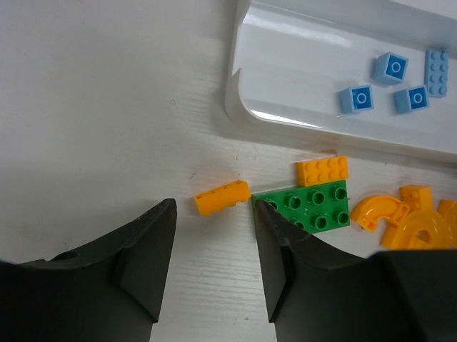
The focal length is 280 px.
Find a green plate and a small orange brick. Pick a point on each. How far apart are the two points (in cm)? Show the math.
Green plate: at (307, 206), depth ≈ 17.7 cm
Small orange brick: at (222, 197), depth ≈ 16.2 cm
Offset in the image plane ≈ 5.4 cm
Depth offset = 17.7 - 16.2 = 1.5 cm
Distance = sqrt(offset in the image plane^2 + depth offset^2) = sqrt(5.4^2 + 1.5^2) = 5.6 cm
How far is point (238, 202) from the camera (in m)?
0.178
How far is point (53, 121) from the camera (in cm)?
15.3
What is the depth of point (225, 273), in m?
0.179
